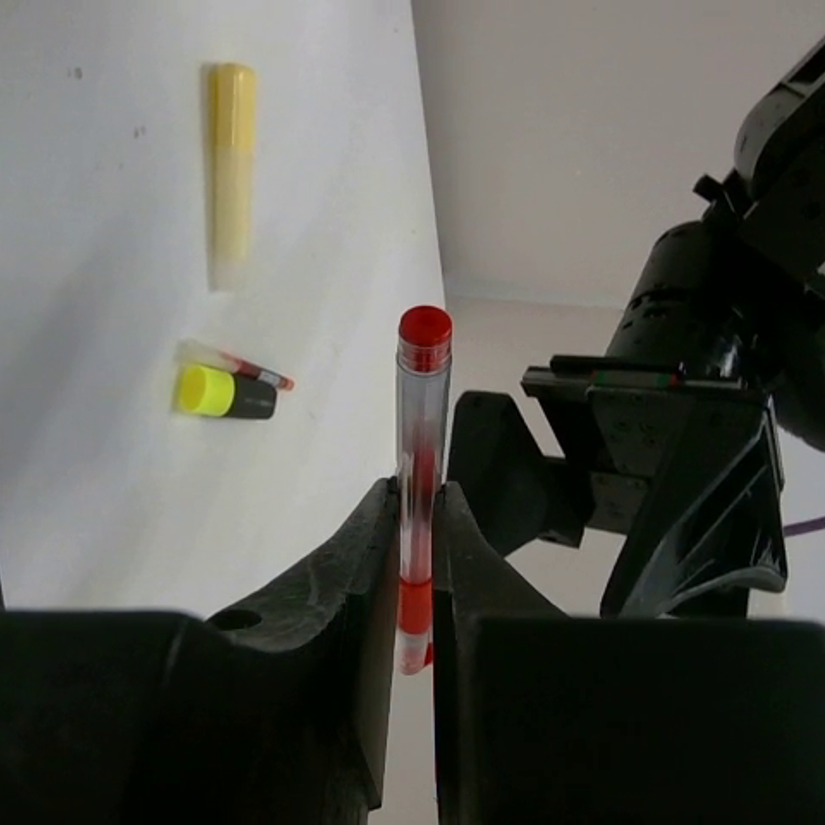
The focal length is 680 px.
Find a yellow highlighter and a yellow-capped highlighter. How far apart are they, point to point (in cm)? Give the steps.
Yellow highlighter: at (231, 78), depth ≈ 34.3 cm
Yellow-capped highlighter: at (215, 394), depth ≈ 37.7 cm
Offset in the image plane ≈ 16.2 cm
Depth offset = 37.7 - 34.3 = 3.4 cm
Straight-line distance = sqrt(offset in the image plane^2 + depth offset^2) = sqrt(16.2^2 + 3.4^2) = 16.6 cm
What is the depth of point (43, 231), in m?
0.26
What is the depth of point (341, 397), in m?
0.63
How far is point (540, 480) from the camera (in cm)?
27.5
